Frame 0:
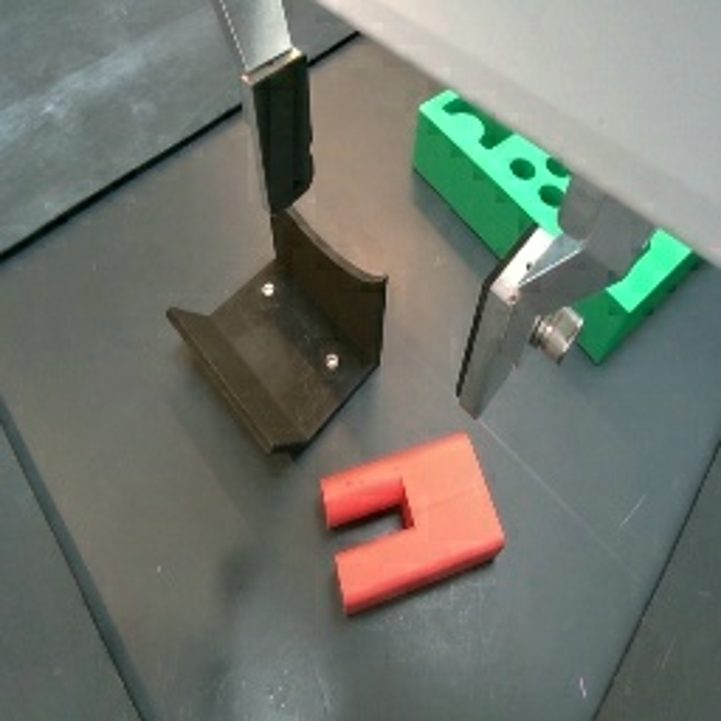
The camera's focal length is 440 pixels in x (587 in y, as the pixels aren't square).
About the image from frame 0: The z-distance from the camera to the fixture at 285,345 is 343 millimeters.
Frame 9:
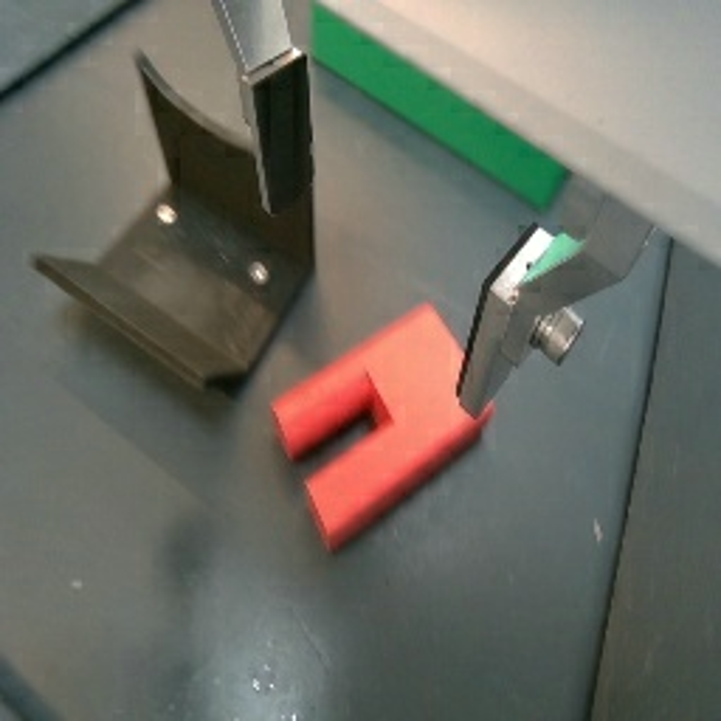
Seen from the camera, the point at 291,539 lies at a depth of 219 millimeters.
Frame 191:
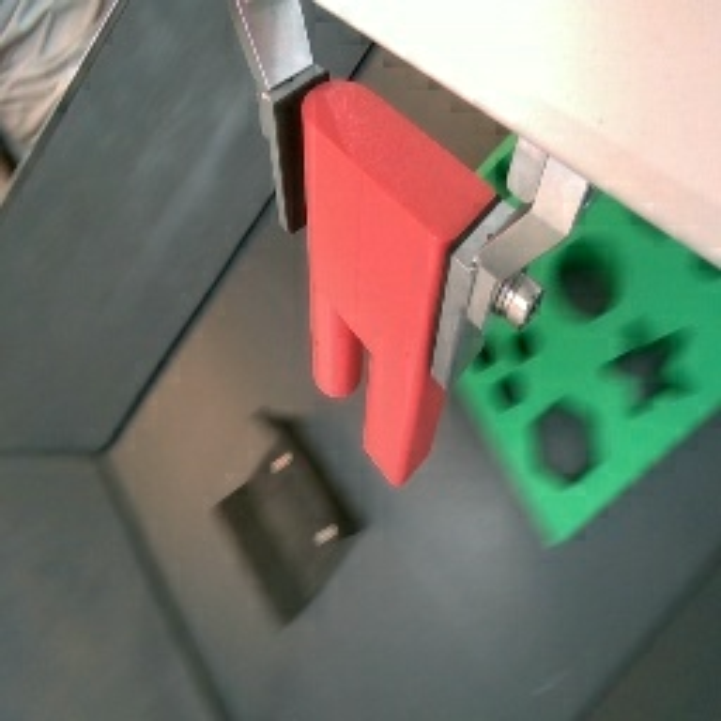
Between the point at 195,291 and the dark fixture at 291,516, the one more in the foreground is the dark fixture at 291,516.
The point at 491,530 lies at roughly 403 millimeters from the camera.
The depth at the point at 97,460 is 570 millimeters.
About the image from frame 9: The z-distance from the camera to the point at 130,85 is 369 millimeters.
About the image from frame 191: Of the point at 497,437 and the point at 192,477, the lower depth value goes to the point at 497,437.
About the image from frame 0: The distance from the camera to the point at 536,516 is 293 millimeters.
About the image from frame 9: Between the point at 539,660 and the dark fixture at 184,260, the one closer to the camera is the point at 539,660.
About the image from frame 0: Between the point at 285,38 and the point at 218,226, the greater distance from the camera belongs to the point at 218,226.
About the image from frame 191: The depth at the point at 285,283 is 512 millimeters.
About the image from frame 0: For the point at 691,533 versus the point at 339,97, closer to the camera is the point at 691,533.
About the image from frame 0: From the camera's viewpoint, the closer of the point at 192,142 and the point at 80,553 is the point at 80,553.
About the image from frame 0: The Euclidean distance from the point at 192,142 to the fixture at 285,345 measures 236 millimeters.
